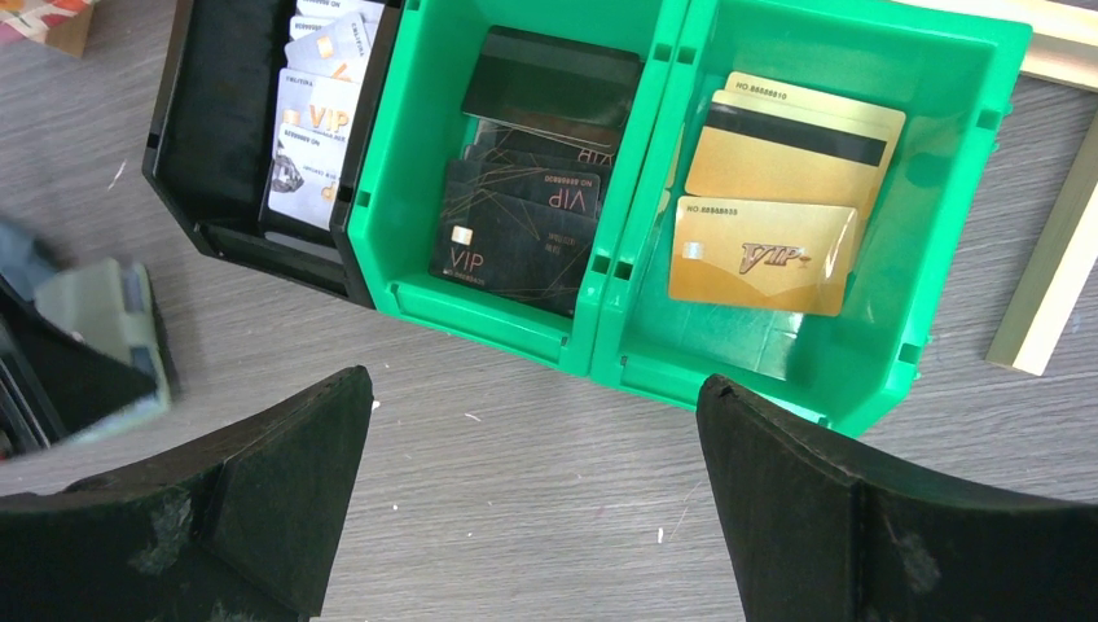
Someone faces the lens and wants the dark card at (513, 245). Starting from the credit card at (764, 253), which way should they reach, their right or left? Format: JSON
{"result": "right"}
Which way does the dark card at (513, 245) slide in the picture if it's pulled toward the credit card at (764, 253), left or right? Format: JSON
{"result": "right"}
